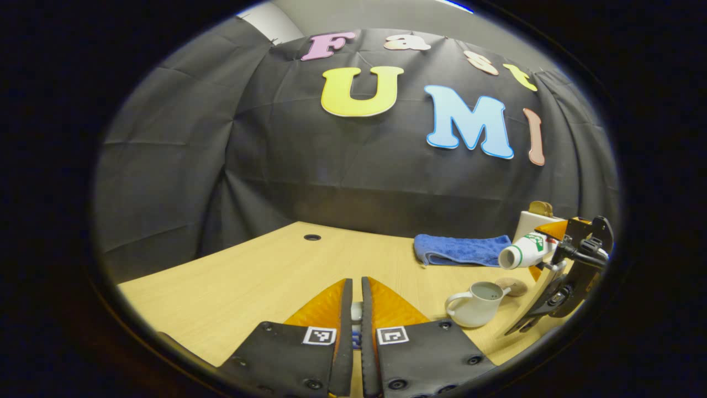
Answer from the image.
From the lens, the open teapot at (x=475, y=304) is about 6 inches away.
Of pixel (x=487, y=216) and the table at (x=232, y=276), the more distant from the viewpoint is pixel (x=487, y=216).
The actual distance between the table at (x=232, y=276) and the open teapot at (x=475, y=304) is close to 17 inches.
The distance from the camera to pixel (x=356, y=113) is 25 inches.
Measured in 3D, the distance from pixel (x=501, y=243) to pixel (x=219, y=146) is 49 inches.
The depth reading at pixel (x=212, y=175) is 23 inches.
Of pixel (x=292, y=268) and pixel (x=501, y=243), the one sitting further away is pixel (x=501, y=243).
